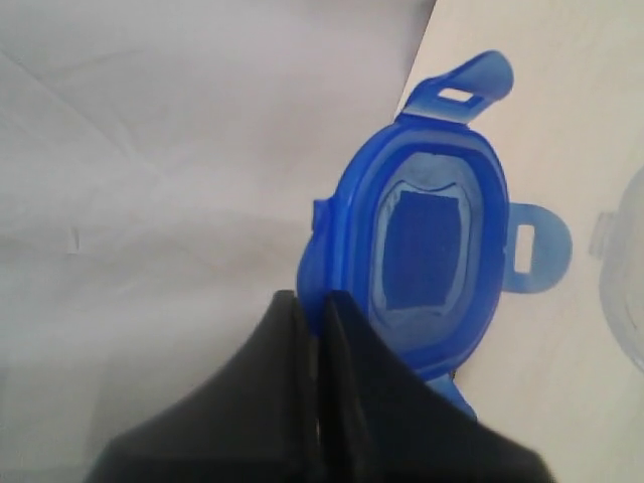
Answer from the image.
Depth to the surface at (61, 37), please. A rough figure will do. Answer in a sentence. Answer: The range from the camera to the surface at (61, 37) is 14 inches.
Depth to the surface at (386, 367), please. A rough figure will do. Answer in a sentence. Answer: The range from the camera to the surface at (386, 367) is 3 inches.
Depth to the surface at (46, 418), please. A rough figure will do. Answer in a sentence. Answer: The range from the camera to the surface at (46, 418) is 17 inches.
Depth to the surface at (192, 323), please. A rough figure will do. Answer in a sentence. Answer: The range from the camera to the surface at (192, 323) is 18 inches.
